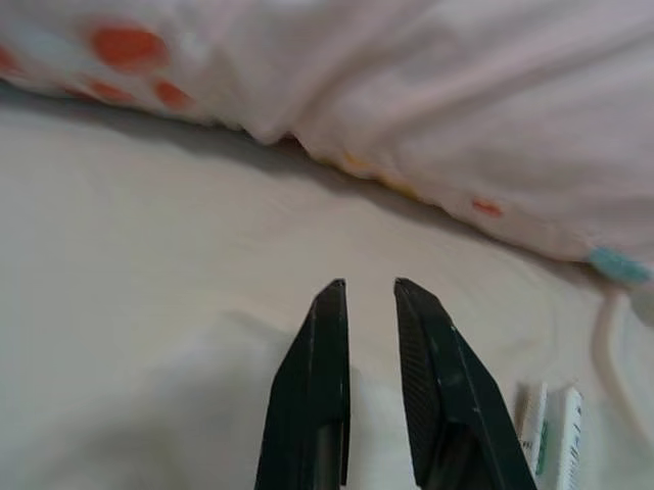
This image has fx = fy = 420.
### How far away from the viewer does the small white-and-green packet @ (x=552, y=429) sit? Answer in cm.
17.4 centimetres, roughly.

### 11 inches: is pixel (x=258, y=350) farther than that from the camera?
Nope

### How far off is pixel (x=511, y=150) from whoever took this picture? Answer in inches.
Somewhere near 7.6 inches.

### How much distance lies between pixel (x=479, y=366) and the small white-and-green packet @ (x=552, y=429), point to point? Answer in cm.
About 13.1 centimetres, straight-line.

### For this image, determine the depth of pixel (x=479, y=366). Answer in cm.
About 7.6 centimetres from the camera.

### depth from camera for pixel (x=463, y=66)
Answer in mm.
I'd say 174 millimetres.

